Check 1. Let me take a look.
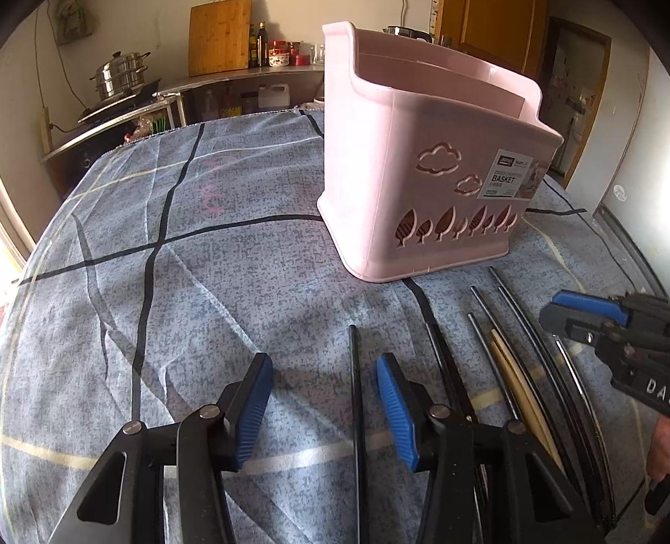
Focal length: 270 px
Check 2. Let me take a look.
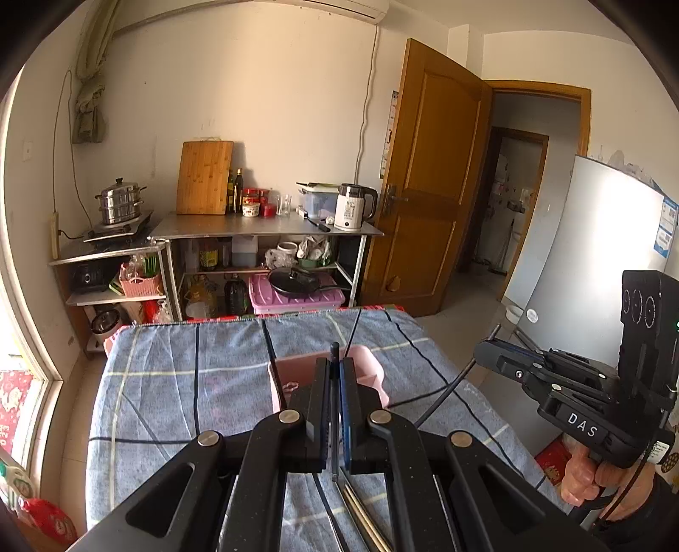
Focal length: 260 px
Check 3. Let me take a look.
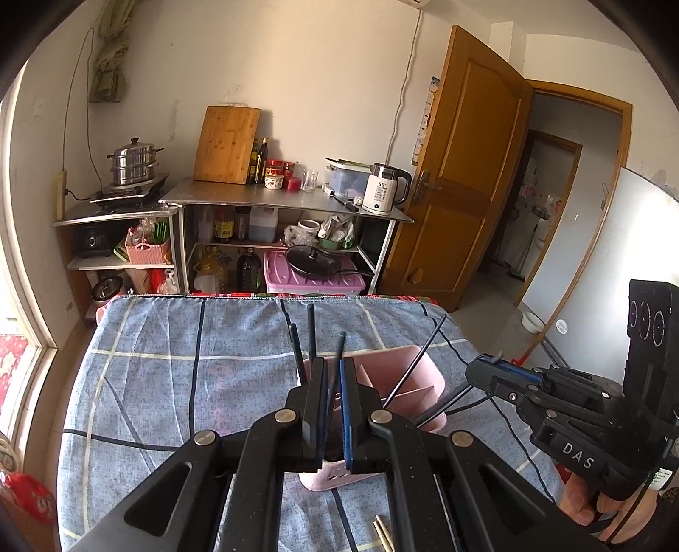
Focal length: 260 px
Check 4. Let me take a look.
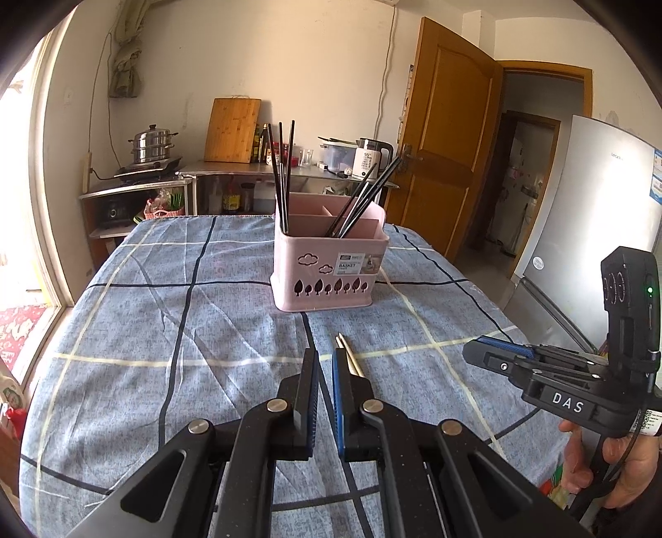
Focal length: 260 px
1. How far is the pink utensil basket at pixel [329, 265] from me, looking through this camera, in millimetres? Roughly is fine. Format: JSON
{"estimate_mm": 329}
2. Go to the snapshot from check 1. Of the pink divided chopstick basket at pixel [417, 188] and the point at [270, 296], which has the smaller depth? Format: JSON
{"estimate": "pink divided chopstick basket at pixel [417, 188]"}
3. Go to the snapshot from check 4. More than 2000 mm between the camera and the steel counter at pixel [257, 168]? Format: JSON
{"estimate": false}
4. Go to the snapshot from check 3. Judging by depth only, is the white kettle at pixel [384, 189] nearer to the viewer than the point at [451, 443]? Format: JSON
{"estimate": false}
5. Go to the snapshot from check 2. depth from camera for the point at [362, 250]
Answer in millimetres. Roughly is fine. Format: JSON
{"estimate_mm": 1420}
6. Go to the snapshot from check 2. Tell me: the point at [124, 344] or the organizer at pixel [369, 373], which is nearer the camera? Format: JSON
{"estimate": "organizer at pixel [369, 373]"}
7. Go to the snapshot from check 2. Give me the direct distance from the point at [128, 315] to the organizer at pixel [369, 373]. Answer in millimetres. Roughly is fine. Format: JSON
{"estimate_mm": 1603}
